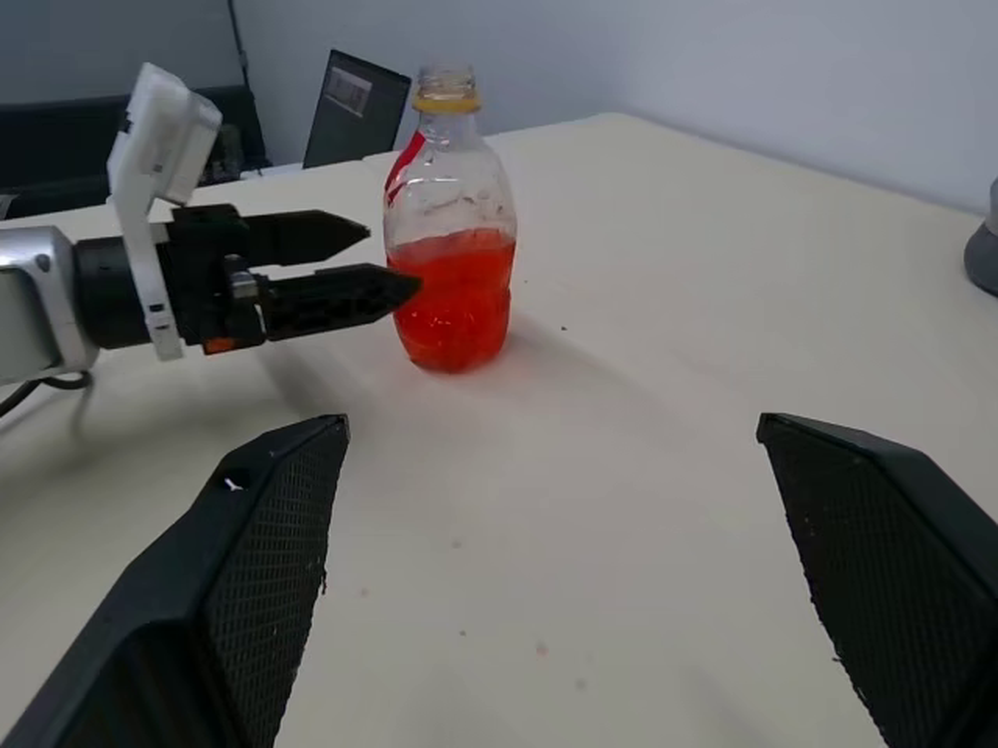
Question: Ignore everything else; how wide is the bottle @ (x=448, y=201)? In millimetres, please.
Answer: 66

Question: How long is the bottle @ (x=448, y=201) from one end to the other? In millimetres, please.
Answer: 152

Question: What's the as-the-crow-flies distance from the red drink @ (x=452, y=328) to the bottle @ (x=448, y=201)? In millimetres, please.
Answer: 66

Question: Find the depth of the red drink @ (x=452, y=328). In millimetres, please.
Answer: 323

